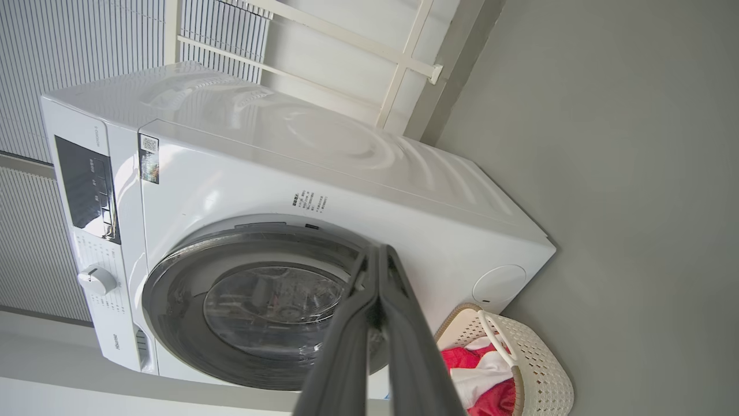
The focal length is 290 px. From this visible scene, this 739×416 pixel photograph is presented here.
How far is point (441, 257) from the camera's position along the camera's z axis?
49.3 cm

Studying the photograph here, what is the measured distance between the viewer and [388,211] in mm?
433

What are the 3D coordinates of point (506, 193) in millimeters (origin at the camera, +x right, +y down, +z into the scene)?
(337, -93, 699)

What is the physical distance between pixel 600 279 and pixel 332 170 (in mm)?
459

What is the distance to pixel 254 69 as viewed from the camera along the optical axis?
3.721 feet

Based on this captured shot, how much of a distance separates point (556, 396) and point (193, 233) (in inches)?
23.31

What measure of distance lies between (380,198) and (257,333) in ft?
1.42

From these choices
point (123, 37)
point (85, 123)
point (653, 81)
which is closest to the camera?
point (85, 123)

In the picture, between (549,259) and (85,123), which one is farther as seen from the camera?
(549,259)

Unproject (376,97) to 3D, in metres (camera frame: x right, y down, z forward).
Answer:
(0.031, -0.577, 1.232)

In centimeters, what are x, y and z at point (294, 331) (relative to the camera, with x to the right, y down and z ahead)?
(-17.4, 23.5, 66.4)

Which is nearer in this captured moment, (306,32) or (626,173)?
(626,173)

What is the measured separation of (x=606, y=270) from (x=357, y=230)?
1.298 ft

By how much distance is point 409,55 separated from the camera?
1.10m

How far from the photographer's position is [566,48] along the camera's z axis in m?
0.62

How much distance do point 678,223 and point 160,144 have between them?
68.4cm

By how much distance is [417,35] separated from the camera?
107.4 cm

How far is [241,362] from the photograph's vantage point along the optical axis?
619mm

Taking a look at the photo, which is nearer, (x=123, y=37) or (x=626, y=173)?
(x=626, y=173)

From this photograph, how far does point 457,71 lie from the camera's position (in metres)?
1.02

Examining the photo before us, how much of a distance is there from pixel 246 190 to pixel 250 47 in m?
1.00

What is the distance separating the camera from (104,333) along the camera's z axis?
53.1 cm

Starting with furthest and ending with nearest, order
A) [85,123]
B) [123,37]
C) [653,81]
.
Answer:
[123,37] → [653,81] → [85,123]
